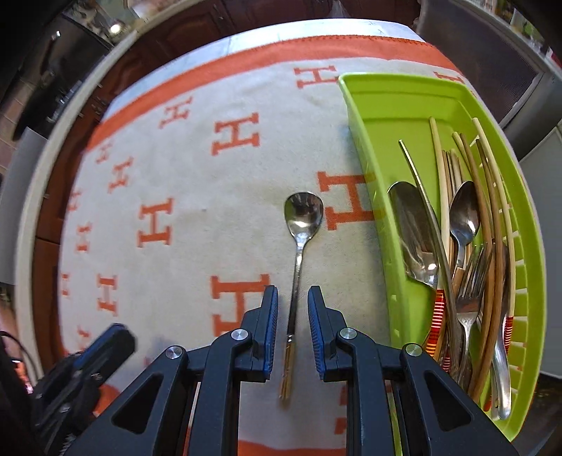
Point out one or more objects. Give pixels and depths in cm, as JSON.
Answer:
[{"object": "green tray", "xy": [365, 102], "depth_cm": 13.5}, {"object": "orange-lettered cloth", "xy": [197, 182], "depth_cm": 17.2}]

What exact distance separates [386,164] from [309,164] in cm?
5.9

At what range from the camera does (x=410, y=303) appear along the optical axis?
0.396 feet

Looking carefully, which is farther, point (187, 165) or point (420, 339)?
point (187, 165)

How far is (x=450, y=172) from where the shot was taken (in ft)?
0.41

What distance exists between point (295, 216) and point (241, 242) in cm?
4.4

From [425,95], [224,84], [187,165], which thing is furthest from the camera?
[224,84]

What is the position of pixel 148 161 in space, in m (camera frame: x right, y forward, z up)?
(-0.165, 0.196, 0.092)

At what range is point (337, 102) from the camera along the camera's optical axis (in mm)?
165

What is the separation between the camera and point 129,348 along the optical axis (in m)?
0.10

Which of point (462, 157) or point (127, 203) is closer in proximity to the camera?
point (462, 157)

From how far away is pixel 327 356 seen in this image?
72 millimetres

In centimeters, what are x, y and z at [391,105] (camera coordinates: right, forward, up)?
(8.2, 13.6, 11.1)

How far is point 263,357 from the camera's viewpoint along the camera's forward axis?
7.1 centimetres

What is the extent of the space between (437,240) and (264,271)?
113 millimetres

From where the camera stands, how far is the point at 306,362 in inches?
4.98

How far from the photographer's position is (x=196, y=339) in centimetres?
14.3

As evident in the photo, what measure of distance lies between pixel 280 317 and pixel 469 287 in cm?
12.7
